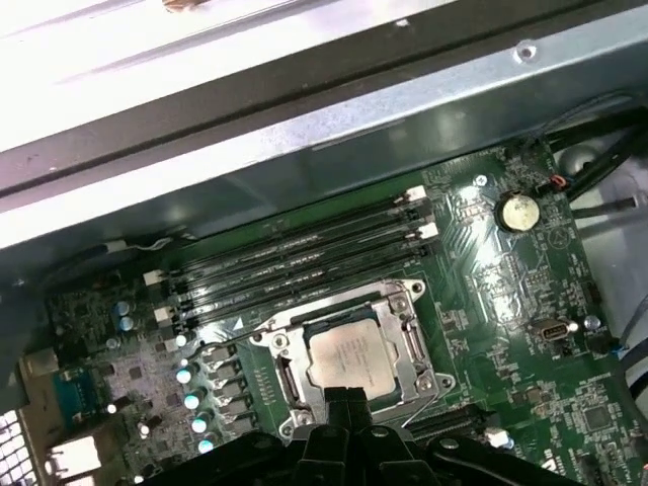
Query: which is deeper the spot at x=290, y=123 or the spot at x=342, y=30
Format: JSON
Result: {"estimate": "spot at x=342, y=30"}
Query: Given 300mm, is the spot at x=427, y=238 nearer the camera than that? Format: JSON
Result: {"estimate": true}
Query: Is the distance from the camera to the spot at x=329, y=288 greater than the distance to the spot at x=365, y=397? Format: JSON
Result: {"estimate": true}
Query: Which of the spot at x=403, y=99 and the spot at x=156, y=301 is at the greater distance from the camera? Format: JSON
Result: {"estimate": "spot at x=156, y=301"}
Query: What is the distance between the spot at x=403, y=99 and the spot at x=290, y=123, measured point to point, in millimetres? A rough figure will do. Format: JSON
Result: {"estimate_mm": 22}
